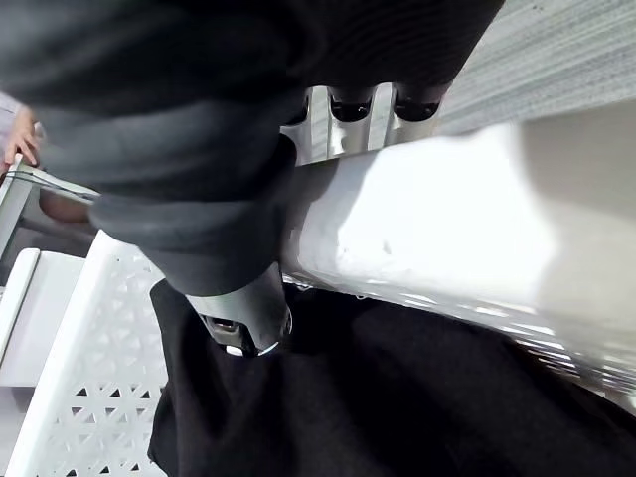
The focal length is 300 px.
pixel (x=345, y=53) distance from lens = 0.058 m.
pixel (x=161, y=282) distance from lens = 0.128 m.
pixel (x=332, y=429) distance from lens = 0.082 m.
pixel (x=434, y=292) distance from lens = 0.061 m.
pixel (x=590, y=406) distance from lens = 0.071 m.
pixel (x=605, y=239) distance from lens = 0.045 m.
